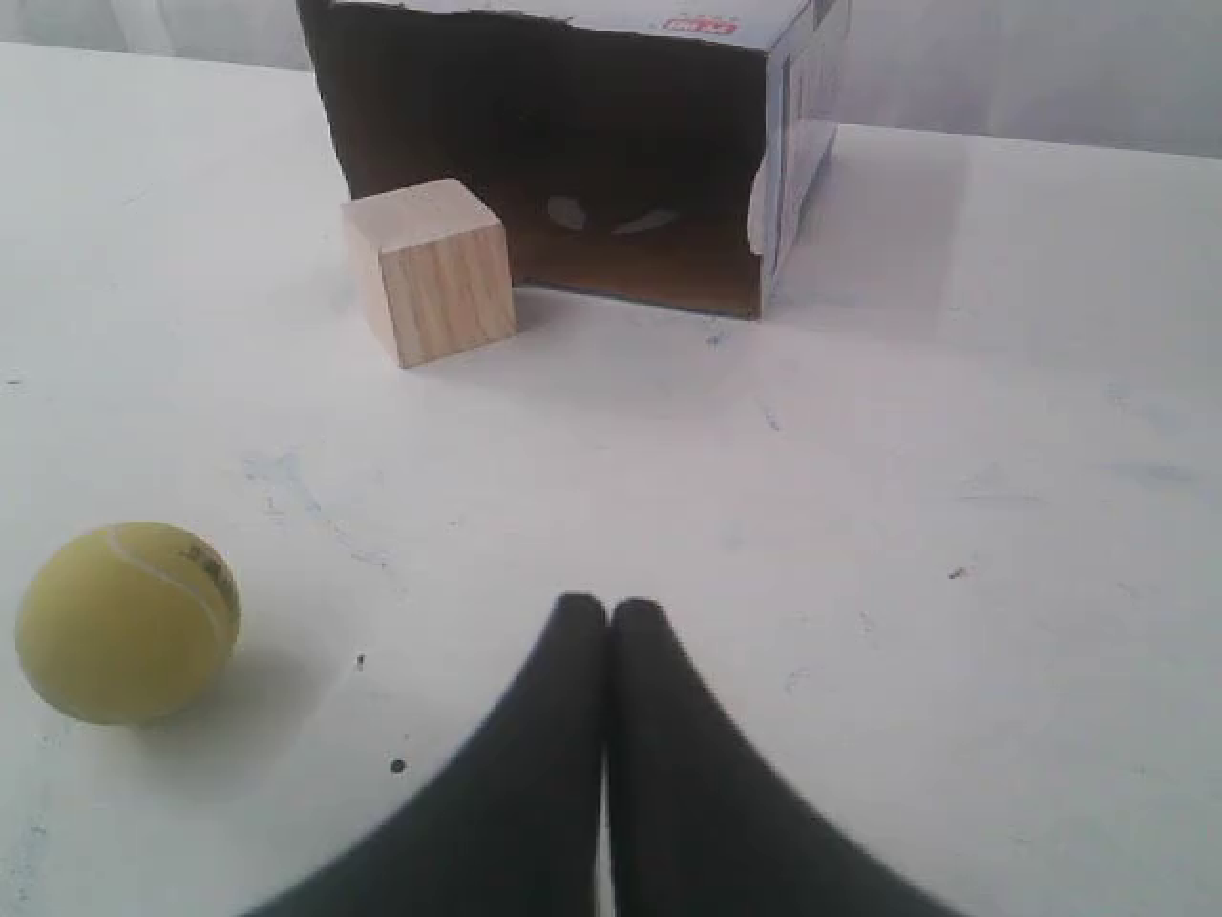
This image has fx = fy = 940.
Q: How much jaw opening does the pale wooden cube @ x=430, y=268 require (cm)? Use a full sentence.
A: To grasp the pale wooden cube @ x=430, y=268, the gripper must open about 7.2 cm.
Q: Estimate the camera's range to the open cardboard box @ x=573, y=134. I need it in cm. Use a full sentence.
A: The open cardboard box @ x=573, y=134 lies at roughly 44.6 cm from the camera.
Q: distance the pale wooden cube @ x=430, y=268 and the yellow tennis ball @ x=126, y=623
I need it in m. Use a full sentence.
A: The distance from the pale wooden cube @ x=430, y=268 to the yellow tennis ball @ x=126, y=623 is 0.211 m.
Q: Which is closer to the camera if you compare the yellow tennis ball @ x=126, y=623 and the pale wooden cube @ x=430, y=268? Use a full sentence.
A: Of the pale wooden cube @ x=430, y=268 and the yellow tennis ball @ x=126, y=623, the one nearer the lens is the yellow tennis ball.
